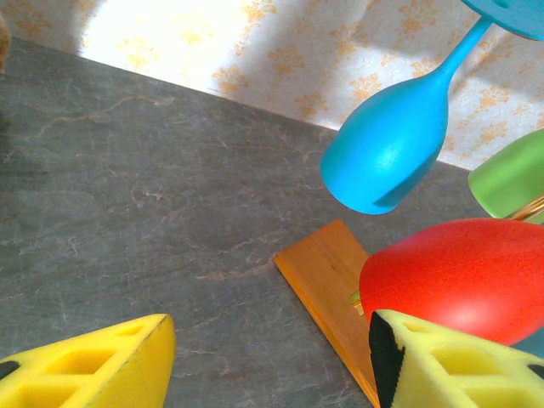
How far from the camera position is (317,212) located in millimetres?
496

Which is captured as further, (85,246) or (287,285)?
(287,285)

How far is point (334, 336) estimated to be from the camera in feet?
1.246

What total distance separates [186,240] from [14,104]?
0.909 ft

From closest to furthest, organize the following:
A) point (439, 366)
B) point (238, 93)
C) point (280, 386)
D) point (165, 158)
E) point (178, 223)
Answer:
point (439, 366)
point (280, 386)
point (178, 223)
point (165, 158)
point (238, 93)

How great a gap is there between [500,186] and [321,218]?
0.754 ft

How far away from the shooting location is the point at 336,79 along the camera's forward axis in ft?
1.759

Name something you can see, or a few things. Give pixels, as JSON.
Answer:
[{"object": "red glass", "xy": [459, 272]}, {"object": "blue glass", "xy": [382, 153]}]

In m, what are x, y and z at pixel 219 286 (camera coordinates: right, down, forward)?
(-0.055, 0.094, 0.383)

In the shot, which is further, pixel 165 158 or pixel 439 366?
pixel 165 158

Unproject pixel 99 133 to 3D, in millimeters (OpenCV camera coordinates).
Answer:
(-221, -94, 436)

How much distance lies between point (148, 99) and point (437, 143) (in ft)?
1.354

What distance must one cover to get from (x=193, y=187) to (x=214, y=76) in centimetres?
20.0

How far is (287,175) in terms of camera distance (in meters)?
0.516

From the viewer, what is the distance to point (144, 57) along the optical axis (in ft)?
1.639

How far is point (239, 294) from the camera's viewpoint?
0.387 metres

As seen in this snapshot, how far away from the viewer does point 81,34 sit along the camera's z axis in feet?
1.541

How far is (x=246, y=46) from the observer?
488mm
